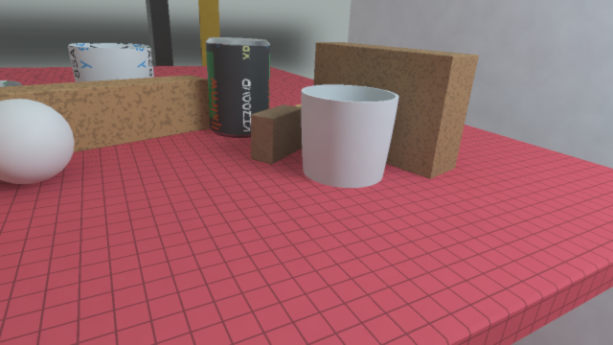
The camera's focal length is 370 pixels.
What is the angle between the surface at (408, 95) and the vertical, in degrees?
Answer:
0 degrees
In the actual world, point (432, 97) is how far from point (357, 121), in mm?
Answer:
82 millimetres
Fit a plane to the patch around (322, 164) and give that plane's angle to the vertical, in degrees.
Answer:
5 degrees
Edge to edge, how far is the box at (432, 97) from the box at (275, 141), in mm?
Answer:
40 millimetres
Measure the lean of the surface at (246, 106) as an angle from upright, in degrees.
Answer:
0 degrees
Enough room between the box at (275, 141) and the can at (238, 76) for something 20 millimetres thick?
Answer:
Yes
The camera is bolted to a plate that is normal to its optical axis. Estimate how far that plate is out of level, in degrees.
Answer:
68 degrees
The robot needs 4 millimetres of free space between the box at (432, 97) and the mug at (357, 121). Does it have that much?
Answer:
Yes
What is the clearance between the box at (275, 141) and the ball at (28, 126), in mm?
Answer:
150 millimetres
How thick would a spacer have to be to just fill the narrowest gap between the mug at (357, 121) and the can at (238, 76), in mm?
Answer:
76 millimetres
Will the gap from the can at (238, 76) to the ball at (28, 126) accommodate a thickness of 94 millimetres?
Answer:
Yes
